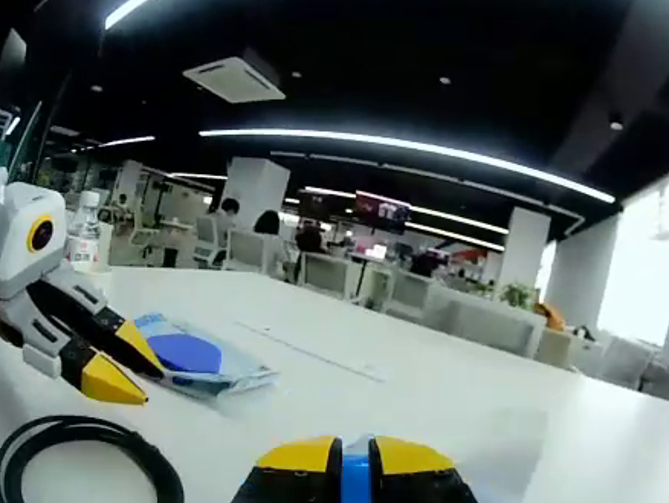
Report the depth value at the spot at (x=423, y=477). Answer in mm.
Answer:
71 millimetres
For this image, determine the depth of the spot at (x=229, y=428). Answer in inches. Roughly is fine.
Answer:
10 inches
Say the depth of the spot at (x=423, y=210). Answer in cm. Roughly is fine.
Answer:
535 centimetres
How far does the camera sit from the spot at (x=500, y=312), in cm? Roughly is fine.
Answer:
105 centimetres
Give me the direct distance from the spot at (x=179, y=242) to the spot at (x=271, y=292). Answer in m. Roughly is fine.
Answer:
3.44 metres
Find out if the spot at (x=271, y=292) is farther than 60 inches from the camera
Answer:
nope
